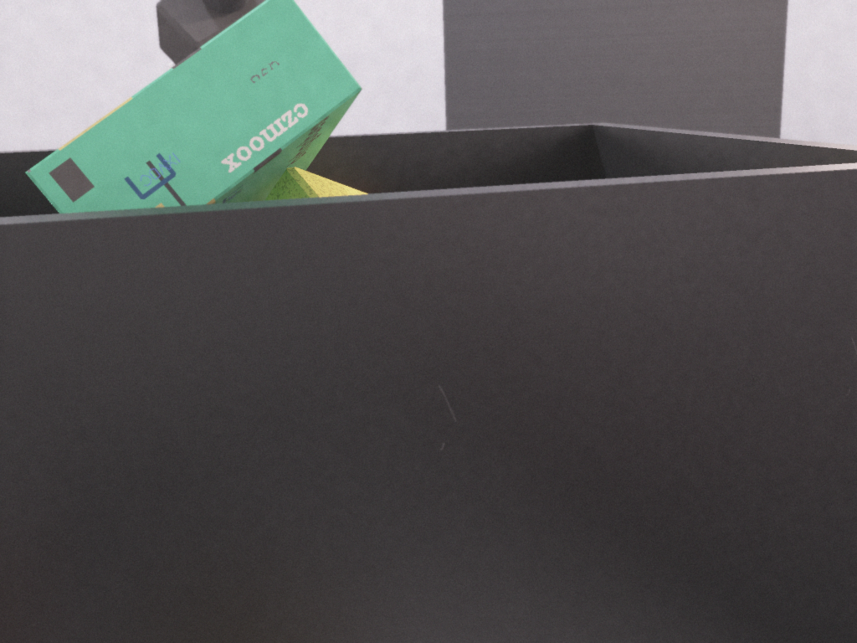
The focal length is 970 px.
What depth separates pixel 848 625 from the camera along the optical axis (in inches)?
11.71

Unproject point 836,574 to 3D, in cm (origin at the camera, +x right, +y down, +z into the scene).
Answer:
(12.3, 7.6, 29.1)

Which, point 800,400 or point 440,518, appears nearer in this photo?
point 440,518

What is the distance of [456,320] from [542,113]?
1.555 m

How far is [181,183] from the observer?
273 mm

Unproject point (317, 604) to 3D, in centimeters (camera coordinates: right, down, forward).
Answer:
(-2.8, 7.2, 24.7)

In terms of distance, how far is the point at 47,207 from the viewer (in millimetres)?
440

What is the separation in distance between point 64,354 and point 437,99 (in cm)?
347.2

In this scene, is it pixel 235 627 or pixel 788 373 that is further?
pixel 788 373

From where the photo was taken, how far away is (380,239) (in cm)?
23.0

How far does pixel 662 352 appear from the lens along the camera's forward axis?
257 mm

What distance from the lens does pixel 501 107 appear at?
175.3 centimetres

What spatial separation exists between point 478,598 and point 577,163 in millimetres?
297

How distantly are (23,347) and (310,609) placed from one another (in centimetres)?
9.6

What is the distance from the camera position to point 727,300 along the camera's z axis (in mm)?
259

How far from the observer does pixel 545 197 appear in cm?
23.8

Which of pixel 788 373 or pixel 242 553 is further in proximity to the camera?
pixel 788 373

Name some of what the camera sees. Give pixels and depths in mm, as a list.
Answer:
- box (210, 122): 276 mm
